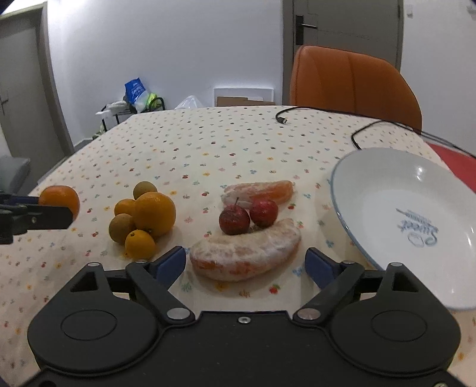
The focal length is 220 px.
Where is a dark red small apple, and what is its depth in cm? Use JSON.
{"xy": [263, 211], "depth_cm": 18.1}
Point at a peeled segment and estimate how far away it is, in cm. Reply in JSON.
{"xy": [232, 258], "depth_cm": 14.3}
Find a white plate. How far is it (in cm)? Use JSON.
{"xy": [404, 208], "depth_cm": 19.5}
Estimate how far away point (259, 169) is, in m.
0.265
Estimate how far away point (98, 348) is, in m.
0.035
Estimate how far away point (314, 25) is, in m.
1.137
